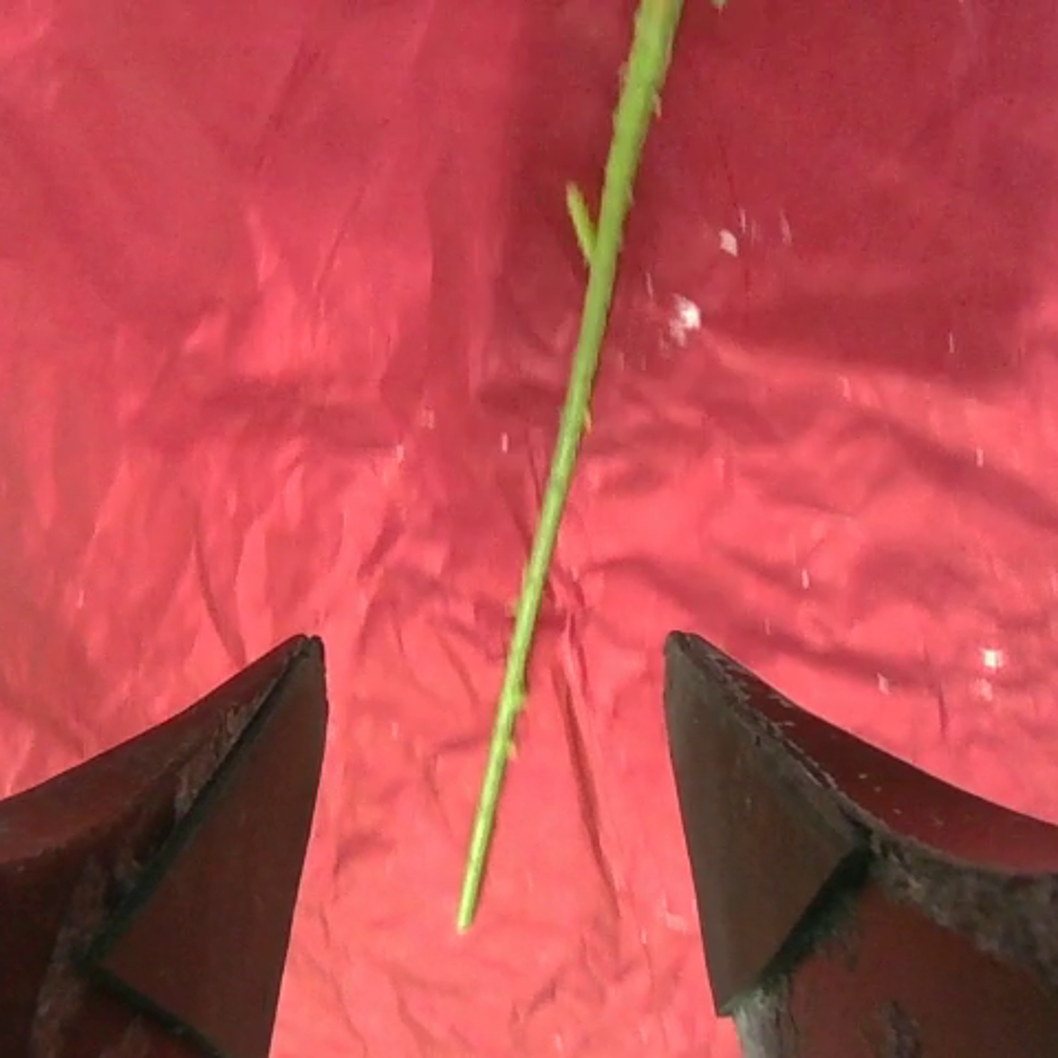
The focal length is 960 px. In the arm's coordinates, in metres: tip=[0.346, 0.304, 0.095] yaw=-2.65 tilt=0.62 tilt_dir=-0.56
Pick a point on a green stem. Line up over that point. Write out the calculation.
Green stem: pixel (558, 486)
Where the gripper would land: (623, 497)
Gap right in the image ~ -0.014 m
Gap up in the image ~ 0.003 m
Image right, in the arm's axes = (cos(yaw), sin(yaw)) = (cos(-2.65), sin(-2.65)) = (-0.882, -0.472)
Image up, in the arm's axes = (-sin(yaw), cos(yaw)) = (0.472, -0.882)
Move = gap right * image right + gap up * image up = -0.014 * (-0.882, -0.472) + 0.003 * (0.472, -0.882) = (0.014, 0.004) m
Target = tip + move = (0.346, 0.304) + (0.014, 0.004) = (0.360, 0.308) m
Distance to move = sqrt(0.014**2 + 0.004**2) = 0.015 m
Lined up to begin with (within 0.02 m)? 0.015 < 0.02, so yes
